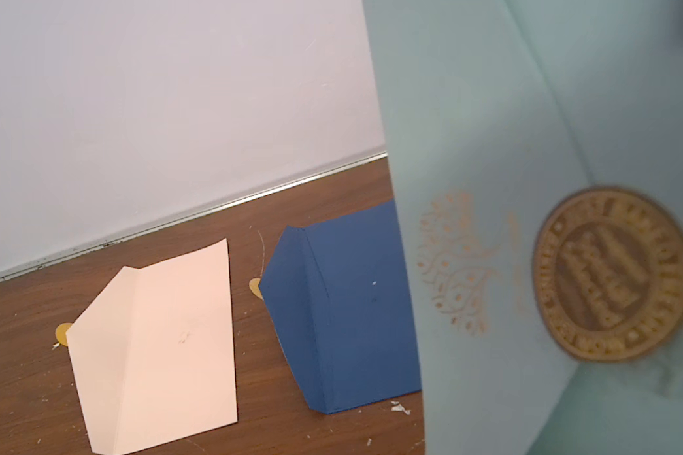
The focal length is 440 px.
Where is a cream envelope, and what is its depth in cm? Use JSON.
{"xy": [151, 337], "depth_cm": 44.3}
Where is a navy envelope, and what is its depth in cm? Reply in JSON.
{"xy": [334, 280], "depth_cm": 42.8}
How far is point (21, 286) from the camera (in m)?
0.551
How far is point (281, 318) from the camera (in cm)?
38.0
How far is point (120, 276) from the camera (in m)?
0.500
